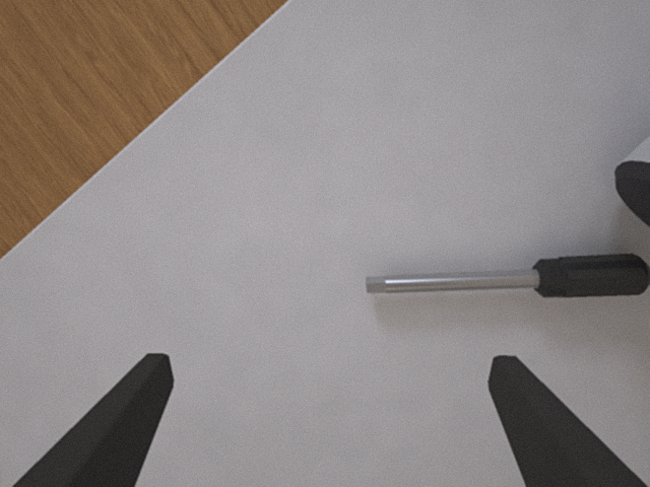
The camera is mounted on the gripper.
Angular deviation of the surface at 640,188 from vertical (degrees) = 0
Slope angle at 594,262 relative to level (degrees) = 53
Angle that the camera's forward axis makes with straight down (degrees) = 16
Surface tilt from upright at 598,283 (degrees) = 80
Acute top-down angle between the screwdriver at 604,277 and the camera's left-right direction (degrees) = 5
